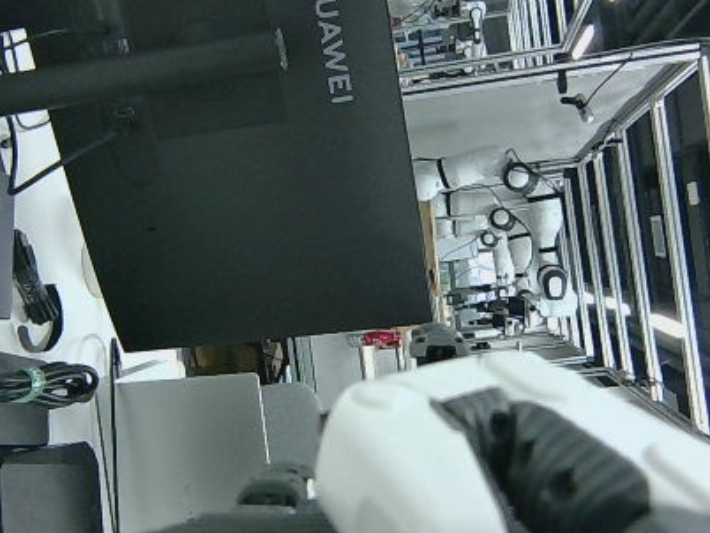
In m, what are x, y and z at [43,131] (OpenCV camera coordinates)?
(-0.334, -0.145, 0.883)

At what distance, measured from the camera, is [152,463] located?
3.050 ft

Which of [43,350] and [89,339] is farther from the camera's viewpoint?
[89,339]

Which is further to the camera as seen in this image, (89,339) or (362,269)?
(89,339)

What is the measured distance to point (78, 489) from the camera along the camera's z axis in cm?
76.8

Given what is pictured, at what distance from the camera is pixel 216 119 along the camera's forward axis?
0.708 meters

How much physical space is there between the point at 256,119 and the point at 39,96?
0.173 metres

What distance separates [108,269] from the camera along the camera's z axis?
788 millimetres

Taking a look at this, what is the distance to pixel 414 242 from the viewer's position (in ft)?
2.364

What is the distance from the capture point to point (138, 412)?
37.03 inches

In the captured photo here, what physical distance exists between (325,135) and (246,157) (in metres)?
0.075

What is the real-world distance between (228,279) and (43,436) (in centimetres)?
23.3

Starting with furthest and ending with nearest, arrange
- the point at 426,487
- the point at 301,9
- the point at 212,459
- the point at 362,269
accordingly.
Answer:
the point at 212,459, the point at 362,269, the point at 301,9, the point at 426,487

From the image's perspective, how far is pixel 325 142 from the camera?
698 mm

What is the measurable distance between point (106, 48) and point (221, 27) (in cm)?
10.3

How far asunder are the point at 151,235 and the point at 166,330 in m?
0.099

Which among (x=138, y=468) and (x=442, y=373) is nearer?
(x=442, y=373)

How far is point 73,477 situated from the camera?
762 millimetres

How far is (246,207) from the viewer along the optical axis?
732 millimetres

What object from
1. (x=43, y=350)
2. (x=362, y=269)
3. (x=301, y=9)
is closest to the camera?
(x=301, y=9)

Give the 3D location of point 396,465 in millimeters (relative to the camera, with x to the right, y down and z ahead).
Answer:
(5, 22, 90)

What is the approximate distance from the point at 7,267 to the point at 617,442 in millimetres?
714

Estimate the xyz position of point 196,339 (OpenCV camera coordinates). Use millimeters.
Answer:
(-153, 71, 796)
